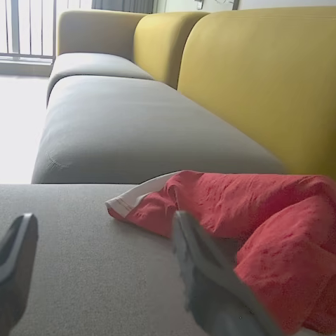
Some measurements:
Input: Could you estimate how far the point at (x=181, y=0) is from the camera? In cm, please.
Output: The distance from the camera to the point at (x=181, y=0) comes out to 247.9 cm.
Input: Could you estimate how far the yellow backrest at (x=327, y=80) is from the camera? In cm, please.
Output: The distance from the camera to the yellow backrest at (x=327, y=80) comes out to 78.0 cm.
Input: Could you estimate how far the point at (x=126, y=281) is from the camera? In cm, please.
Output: The distance from the camera to the point at (x=126, y=281) comes out to 31.1 cm.
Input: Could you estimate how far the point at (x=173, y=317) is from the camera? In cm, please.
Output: The distance from the camera to the point at (x=173, y=317) comes out to 28.4 cm.
